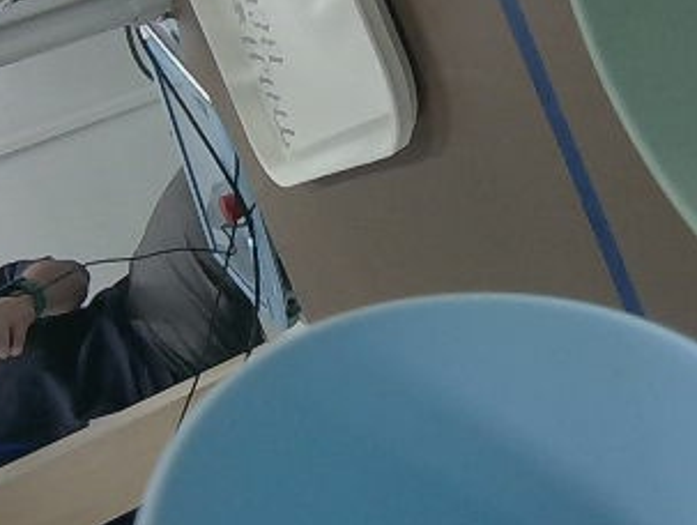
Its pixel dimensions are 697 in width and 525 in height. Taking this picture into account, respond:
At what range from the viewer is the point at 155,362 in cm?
170.0

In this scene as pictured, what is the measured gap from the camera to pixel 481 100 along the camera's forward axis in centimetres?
35.6

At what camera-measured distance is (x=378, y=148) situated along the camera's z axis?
42.8 centimetres

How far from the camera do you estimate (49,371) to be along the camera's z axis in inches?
65.84

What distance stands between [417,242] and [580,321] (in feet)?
0.919

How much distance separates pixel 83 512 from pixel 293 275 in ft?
2.245

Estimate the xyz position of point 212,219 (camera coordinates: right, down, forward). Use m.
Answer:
(-0.156, -0.050, 1.243)

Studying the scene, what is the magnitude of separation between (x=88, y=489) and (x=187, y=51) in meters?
0.720

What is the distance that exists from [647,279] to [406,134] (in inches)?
4.83

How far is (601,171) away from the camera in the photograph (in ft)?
1.007

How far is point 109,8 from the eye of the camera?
2.150 ft

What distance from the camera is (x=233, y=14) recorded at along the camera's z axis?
0.569 m

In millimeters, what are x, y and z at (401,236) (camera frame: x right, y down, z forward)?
(24, -12, 480)

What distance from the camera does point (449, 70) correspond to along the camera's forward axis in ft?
1.210

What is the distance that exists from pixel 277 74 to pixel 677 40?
375 millimetres

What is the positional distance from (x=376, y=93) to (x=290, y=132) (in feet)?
0.446

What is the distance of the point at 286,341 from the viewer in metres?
0.185

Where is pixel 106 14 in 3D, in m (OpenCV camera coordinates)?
(-0.148, -0.152, 0.656)
